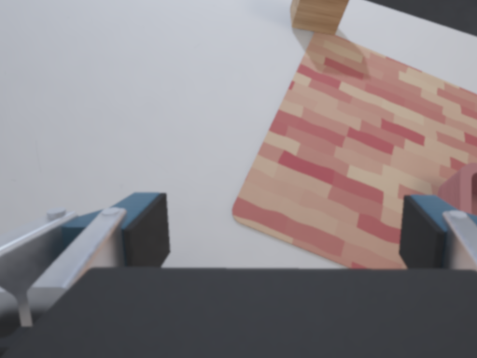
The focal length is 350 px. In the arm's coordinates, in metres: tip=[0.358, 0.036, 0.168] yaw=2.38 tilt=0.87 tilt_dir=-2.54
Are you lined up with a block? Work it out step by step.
Block: at (319, 1)
Going straight down, the gripper lands at: (254, 275)
Offset right in the image ≈ 0.036 m
Offset up in the image ≈ 0.211 m
Image right, in the arm's axes = (cos(yaw), sin(yaw)) = (cos(2.38), sin(2.38)) = (-0.724, 0.690)
Image up, in the arm's axes = (-sin(yaw), cos(yaw)) = (-0.690, -0.724)
Move = offset right · image right + offset up · image up = 0.036 · (-0.724, 0.690) + 0.211 · (-0.690, -0.724) = (-0.172, -0.128) m
Goal = tip + move = (0.358, 0.036) + (-0.172, -0.128) = (0.186, -0.092) m
Length of the move = √((-0.172)² + (-0.128)²) = 0.214 m
Lined up (within 0.02 m)? 0.214 ≥ 0.02, so no
